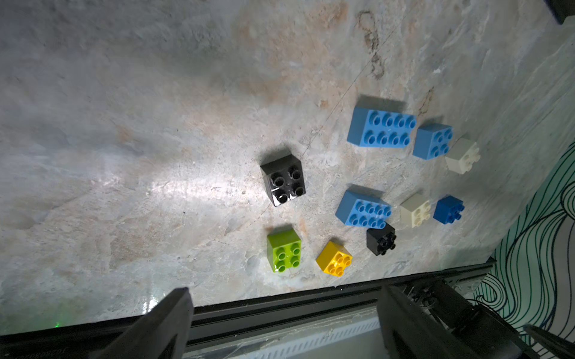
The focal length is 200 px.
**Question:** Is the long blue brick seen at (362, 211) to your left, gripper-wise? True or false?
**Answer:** false

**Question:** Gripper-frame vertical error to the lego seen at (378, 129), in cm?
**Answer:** 4.4 up

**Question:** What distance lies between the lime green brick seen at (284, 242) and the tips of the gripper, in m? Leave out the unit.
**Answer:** 0.109

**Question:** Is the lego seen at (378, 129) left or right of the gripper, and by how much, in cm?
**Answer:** 8.9 to the right

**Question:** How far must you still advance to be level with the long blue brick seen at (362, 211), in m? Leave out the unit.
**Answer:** 0.122

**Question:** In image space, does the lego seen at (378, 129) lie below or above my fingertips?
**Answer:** above

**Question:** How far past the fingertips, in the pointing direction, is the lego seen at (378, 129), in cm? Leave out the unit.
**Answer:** 12.9

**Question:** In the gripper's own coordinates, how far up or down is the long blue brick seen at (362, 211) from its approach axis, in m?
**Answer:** 0.038 down

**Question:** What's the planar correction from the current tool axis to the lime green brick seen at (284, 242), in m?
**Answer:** 0.001 to the right and 0.054 down

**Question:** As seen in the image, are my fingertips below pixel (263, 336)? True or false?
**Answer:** false

